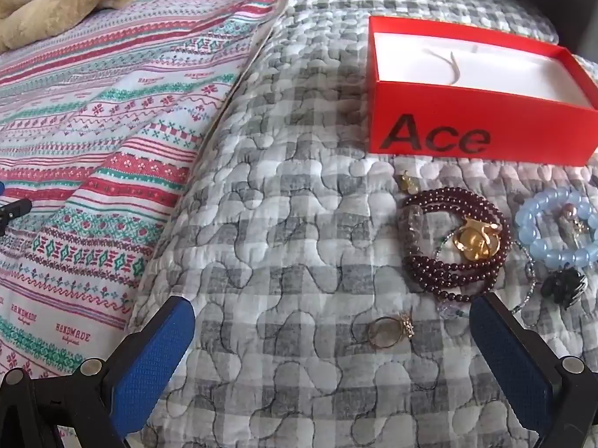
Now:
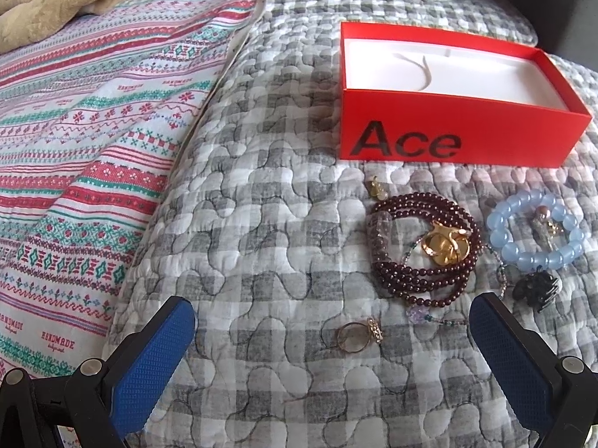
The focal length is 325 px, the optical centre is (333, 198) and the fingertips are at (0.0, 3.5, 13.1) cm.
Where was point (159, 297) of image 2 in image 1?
[182, 290]
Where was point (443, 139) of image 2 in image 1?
[472, 135]
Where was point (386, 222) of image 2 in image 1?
[417, 216]
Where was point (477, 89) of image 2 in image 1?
[505, 85]
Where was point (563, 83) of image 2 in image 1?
[588, 81]
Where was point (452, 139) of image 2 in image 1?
[481, 134]
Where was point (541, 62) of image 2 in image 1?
[565, 61]
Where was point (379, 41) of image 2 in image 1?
[407, 36]
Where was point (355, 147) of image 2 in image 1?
[386, 140]
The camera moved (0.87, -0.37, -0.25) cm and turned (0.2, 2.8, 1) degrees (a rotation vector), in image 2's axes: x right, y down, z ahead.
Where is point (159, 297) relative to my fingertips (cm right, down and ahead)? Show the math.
Same point in image 1: (182, 290)
Lens distortion: too large to triangulate
Depth by eye ≈ 16.0 cm
Right of the camera ≈ -10.0 cm
Down from the camera ≈ 5.7 cm
Offset = (right, down, depth) - fingertips = (-10.0, 5.7, 16.0) - (0.0, 3.5, 13.1) = (-10.0, 2.2, 2.9) cm
Is that point where the fingertips would close? no
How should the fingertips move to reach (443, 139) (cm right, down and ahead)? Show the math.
Same point in image 1: (472, 135)
Lens distortion: too large to triangulate
Depth by eye ≈ 20.0 cm
Right of the camera ≈ 7.1 cm
Down from the camera ≈ -3.8 cm
Offset = (right, down, depth) - fingertips = (7.1, -3.8, 20.0) - (0.0, 3.5, 13.1) = (7.1, -7.3, 6.9) cm
Is that point where the fingertips would close? no
